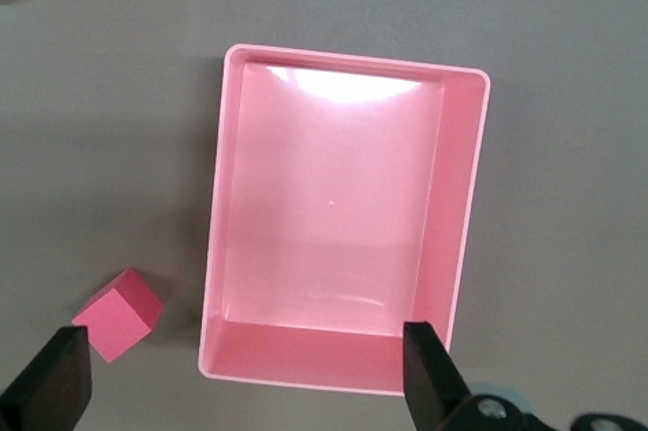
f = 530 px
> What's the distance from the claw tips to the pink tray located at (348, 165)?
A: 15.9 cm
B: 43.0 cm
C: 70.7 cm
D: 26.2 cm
B
